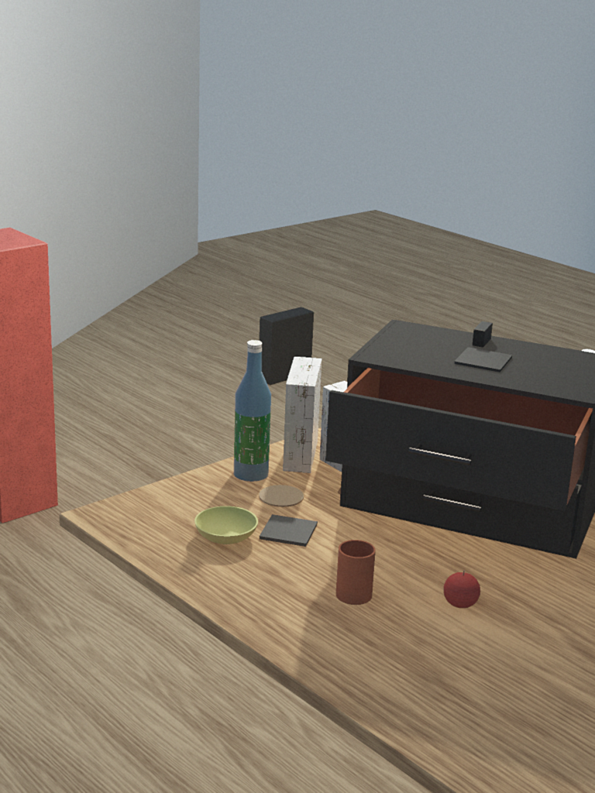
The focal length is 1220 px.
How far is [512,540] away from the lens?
2.369m

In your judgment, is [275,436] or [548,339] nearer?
[275,436]

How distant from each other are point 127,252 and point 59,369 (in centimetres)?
114.6

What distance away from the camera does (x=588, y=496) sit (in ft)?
7.684

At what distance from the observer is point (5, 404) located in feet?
13.684

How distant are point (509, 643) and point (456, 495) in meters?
0.391

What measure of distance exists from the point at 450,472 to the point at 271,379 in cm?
343.4

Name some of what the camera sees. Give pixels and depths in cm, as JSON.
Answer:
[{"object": "block", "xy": [482, 334], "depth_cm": 247.0}, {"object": "coaster", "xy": [281, 496], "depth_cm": 253.2}]

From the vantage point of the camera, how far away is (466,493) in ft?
7.783

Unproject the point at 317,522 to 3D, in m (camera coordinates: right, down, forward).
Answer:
(0.039, 0.251, 2.427)

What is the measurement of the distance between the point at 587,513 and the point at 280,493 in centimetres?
62.3

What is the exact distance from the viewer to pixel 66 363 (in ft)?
18.990

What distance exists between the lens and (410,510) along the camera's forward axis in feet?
7.984

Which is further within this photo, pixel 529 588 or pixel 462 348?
pixel 462 348

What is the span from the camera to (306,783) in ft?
10.243

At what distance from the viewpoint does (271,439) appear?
5.078 m

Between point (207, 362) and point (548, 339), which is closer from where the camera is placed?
point (207, 362)

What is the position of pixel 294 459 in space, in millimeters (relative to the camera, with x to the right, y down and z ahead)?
(-6, 137, 2637)
